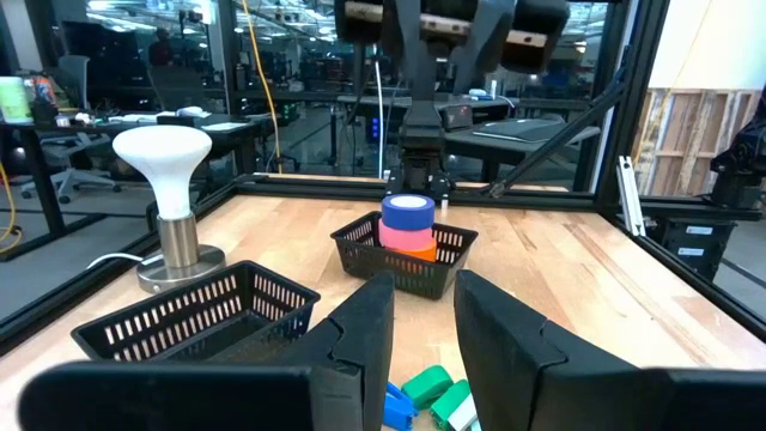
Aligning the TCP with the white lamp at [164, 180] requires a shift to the left.
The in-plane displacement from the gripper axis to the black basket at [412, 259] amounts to 1 inch to the right and 5 inches down.
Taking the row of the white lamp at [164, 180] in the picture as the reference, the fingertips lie below it.
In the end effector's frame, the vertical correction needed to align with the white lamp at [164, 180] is 2 inches down.
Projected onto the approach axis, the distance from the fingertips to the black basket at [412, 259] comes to 11 inches.
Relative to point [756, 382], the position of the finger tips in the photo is higher.
